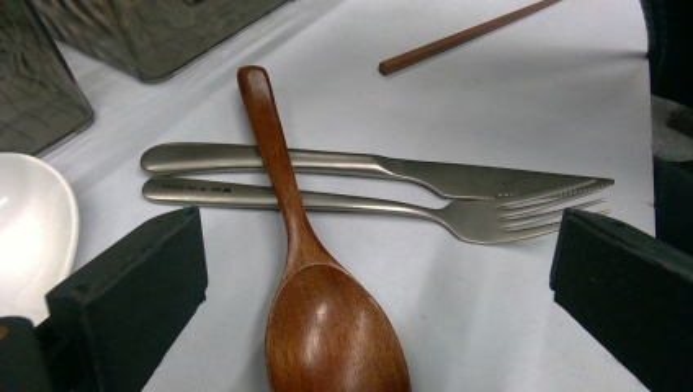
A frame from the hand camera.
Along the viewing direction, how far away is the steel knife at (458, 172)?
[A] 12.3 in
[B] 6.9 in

[B]

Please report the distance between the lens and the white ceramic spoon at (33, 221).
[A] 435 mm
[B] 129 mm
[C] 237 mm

[B]

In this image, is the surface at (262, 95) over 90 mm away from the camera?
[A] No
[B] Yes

[B]

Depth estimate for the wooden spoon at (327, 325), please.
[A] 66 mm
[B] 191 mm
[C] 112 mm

[C]

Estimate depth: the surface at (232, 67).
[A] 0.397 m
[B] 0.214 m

[B]

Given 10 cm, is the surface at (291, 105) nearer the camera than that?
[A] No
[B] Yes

[A]

